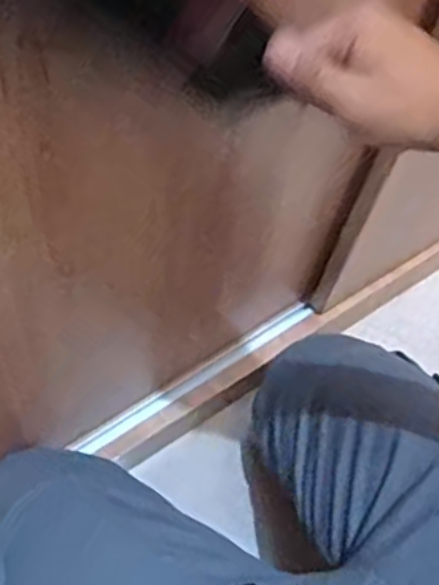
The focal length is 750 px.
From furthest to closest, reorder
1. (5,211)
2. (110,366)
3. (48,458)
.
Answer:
(110,366)
(48,458)
(5,211)

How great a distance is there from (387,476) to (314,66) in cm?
37.1

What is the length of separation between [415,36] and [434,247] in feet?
1.724

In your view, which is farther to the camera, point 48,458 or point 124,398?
point 124,398

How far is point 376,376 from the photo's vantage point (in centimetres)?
73.0

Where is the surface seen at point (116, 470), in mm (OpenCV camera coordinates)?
(-95, 164, 678)

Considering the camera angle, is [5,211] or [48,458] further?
[48,458]

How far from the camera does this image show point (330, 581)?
1.758ft

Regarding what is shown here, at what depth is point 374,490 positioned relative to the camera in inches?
25.01

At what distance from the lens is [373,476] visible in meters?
0.642

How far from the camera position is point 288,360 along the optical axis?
2.554ft

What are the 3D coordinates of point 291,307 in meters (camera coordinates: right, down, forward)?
(0.079, 0.018, 0.859)

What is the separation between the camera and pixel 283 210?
0.824 metres

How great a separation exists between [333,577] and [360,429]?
0.160 m

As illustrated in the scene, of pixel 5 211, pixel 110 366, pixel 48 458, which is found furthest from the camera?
pixel 110 366

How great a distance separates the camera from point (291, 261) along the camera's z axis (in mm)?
845

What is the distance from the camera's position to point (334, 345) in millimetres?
790

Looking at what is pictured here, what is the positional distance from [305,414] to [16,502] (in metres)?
0.285

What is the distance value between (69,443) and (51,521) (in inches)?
5.96

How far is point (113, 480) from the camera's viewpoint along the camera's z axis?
63.3 centimetres

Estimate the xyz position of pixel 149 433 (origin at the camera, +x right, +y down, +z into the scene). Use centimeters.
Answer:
(-7.4, 14.8, 78.0)

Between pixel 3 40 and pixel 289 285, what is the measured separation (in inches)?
22.76
